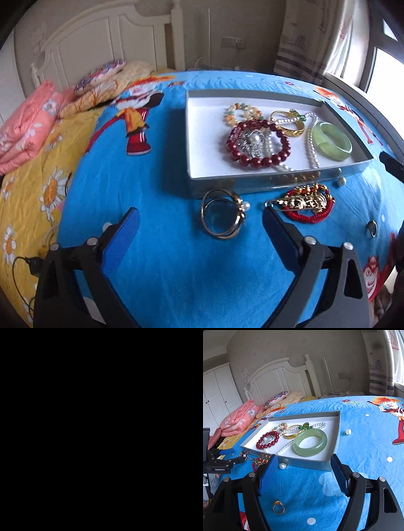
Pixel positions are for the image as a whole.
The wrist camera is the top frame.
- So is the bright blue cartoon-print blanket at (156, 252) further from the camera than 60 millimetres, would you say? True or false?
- true
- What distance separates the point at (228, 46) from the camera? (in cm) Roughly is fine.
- Maybe 84 centimetres.
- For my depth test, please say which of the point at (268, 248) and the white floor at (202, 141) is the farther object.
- Looks like the white floor at (202, 141).
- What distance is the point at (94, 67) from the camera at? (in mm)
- The depth is 810 millimetres.
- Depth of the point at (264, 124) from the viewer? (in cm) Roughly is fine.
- 19 centimetres.
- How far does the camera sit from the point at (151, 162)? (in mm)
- The point at (151, 162) sits about 171 millimetres away.
